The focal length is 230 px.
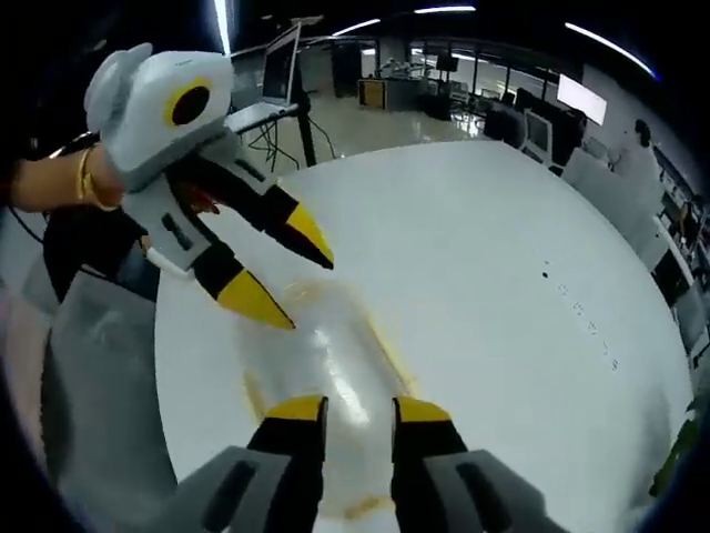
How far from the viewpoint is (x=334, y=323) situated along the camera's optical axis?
0.262 metres

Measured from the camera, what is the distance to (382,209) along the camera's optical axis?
1.279 feet

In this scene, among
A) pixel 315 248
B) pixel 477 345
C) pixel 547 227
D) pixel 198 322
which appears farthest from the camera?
pixel 547 227

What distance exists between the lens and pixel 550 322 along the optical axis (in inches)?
9.48

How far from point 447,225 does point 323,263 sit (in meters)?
0.270

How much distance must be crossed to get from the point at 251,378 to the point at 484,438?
0.837ft

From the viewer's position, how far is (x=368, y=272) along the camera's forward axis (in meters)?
0.305

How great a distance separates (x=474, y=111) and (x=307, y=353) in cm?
521.0

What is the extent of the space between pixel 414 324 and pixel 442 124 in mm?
4364

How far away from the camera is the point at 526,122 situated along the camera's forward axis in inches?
51.27

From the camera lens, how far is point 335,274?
305 millimetres

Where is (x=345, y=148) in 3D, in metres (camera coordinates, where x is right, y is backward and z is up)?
(-0.122, -2.447, 1.617)

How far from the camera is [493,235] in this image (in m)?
0.345

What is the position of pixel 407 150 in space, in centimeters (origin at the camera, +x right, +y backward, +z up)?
(14.6, -57.0, 37.7)

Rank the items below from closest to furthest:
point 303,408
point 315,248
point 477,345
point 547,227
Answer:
1. point 303,408
2. point 315,248
3. point 477,345
4. point 547,227

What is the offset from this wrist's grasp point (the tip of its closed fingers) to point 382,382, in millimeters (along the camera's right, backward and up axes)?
(15, -92, -44)

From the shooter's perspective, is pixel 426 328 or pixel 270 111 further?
pixel 270 111

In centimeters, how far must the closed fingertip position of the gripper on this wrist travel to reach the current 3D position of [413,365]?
11.5

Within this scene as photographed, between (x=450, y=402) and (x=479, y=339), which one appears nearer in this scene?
(x=450, y=402)

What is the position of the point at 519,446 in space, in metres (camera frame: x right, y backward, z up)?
(0.175, -0.156, -0.174)

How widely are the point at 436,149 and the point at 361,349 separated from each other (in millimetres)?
627

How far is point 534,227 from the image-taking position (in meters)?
0.363

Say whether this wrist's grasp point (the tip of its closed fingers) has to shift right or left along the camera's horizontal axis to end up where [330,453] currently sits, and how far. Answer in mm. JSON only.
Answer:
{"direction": "left", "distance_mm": 36}

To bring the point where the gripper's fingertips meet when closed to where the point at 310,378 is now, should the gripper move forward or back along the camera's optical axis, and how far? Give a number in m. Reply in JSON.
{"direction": "forward", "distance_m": 0.097}

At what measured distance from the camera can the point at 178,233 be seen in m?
0.099

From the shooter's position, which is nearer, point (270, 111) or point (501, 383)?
point (501, 383)

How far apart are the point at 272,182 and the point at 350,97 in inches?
243.03
